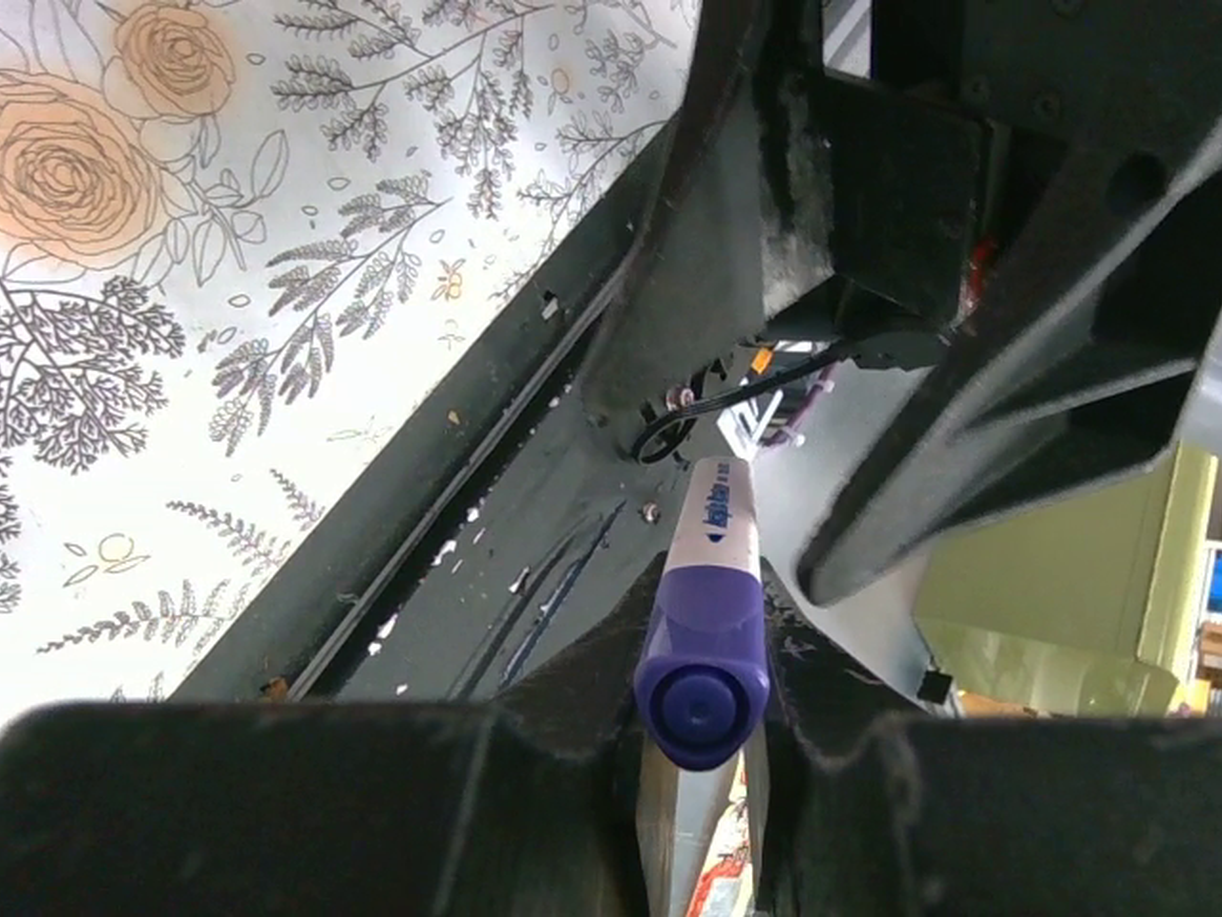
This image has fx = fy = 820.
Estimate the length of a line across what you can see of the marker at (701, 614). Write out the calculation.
Real size ≈ 1.4 cm
Edges: (653, 614), (764, 614)
Apparent size = 764 − 653 = 111 px
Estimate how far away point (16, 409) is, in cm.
18.6
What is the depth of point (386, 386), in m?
0.265
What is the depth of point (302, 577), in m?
0.262
